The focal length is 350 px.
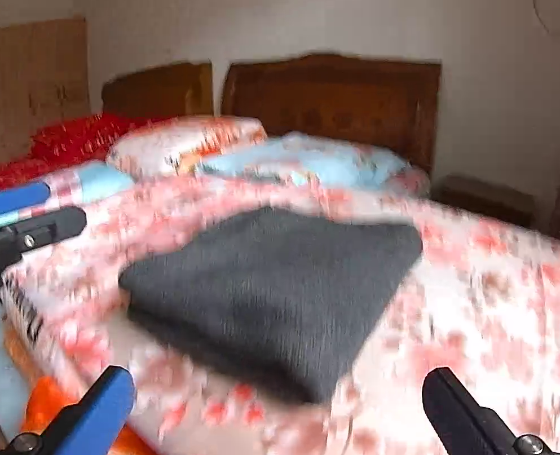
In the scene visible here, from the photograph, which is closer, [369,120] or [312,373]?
[312,373]

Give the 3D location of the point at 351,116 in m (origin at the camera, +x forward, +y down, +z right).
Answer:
(1.949, -0.660, 0.414)

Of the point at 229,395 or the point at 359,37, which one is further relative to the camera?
the point at 359,37

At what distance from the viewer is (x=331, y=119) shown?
2.03m

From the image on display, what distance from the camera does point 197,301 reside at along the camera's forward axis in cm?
25.0

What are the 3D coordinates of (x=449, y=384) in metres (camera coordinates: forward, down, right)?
(0.088, 0.046, 0.052)

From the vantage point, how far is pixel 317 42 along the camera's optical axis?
201.9 cm

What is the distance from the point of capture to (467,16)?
1415 millimetres

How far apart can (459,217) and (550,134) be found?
4.577ft

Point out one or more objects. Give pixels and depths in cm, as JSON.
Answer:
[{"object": "brown wooden headboard", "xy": [330, 105], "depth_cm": 201.1}]

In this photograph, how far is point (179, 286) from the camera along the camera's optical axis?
0.27m

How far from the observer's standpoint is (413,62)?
5.456 ft

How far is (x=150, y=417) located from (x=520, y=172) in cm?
194.9

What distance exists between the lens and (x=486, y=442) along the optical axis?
6.3 centimetres

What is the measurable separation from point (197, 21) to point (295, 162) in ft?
7.21

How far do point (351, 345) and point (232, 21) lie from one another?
2.73 meters

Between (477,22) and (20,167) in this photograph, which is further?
(20,167)

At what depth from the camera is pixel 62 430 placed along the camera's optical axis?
0.06 meters
